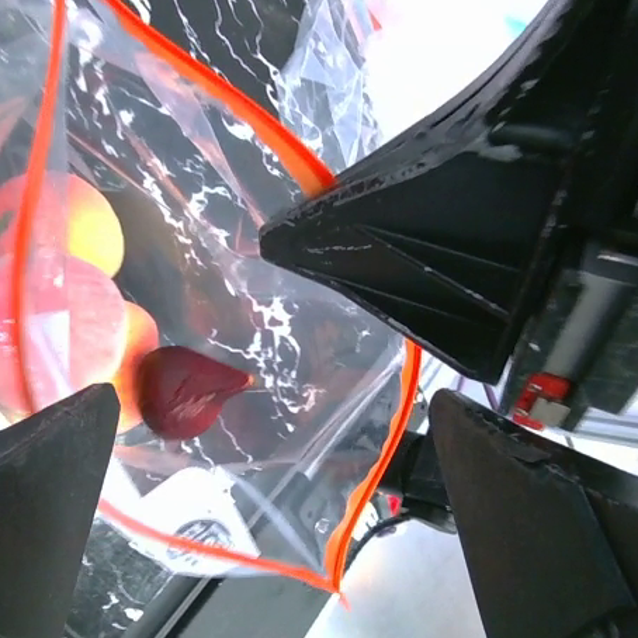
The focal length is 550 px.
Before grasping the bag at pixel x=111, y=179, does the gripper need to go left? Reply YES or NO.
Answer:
YES
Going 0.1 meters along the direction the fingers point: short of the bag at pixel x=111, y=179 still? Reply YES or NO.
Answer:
YES
